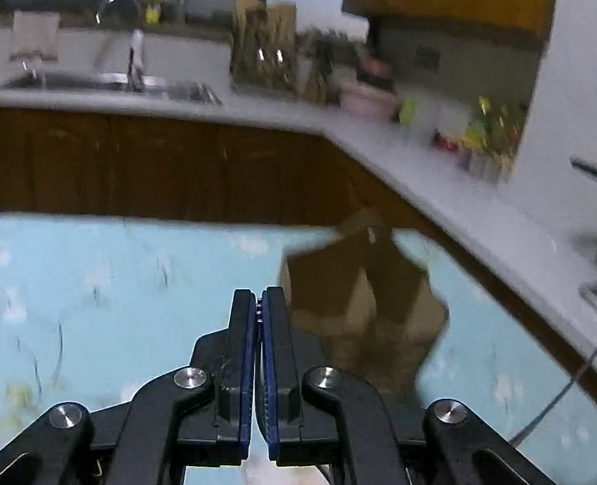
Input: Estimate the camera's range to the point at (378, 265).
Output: 36.6 centimeters
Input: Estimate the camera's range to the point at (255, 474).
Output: 29.6 centimeters
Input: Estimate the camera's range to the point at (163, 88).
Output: 143.3 centimeters
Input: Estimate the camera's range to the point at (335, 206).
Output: 127.0 centimeters
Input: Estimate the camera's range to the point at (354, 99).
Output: 166.9 centimeters
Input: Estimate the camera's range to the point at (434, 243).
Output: 78.2 centimeters
